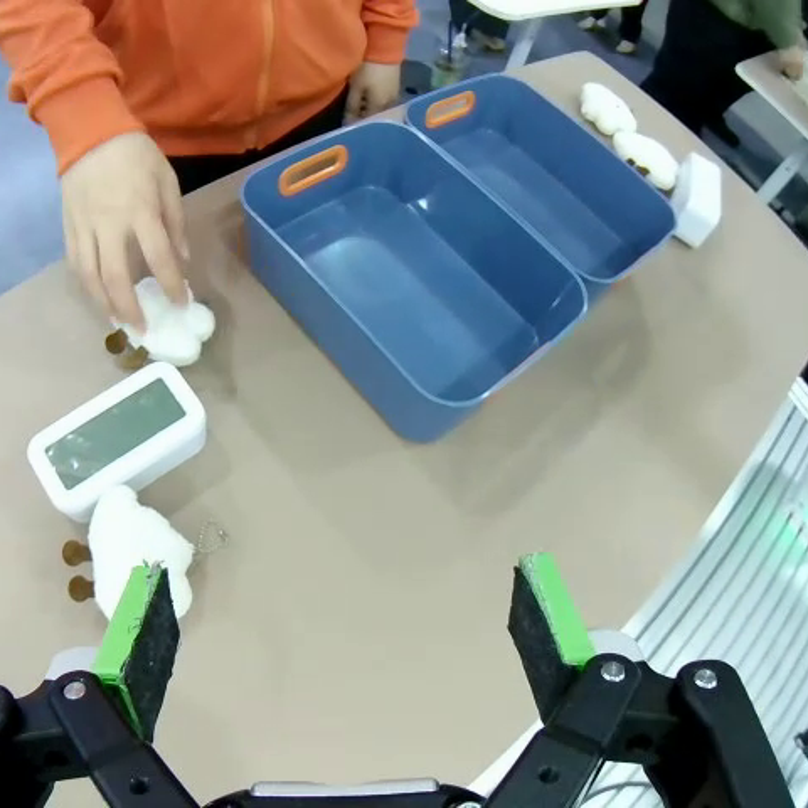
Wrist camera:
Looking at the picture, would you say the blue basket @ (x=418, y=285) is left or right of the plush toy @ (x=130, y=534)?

right

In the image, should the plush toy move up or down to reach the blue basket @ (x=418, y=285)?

up

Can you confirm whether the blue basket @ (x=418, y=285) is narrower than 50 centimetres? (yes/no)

yes

